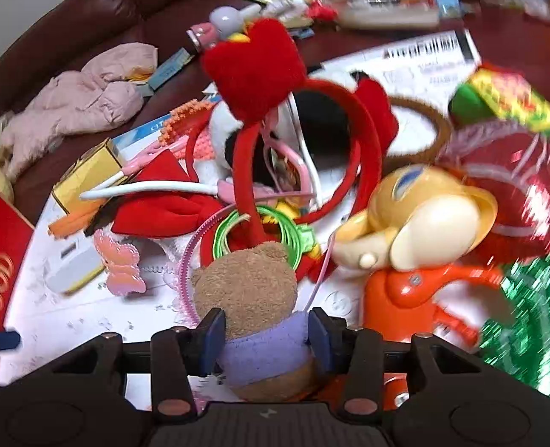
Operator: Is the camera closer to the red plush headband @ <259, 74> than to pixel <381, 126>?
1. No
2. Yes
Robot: 2.
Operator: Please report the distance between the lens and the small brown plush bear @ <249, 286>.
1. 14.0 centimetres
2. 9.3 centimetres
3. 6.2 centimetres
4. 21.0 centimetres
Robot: 1.
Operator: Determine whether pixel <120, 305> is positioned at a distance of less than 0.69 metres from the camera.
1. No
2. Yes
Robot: 2.
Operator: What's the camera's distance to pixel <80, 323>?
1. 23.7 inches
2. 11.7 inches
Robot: 2.
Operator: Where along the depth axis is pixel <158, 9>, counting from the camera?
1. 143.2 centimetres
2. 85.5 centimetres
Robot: 2.
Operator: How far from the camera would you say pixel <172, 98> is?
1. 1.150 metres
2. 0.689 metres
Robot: 2.
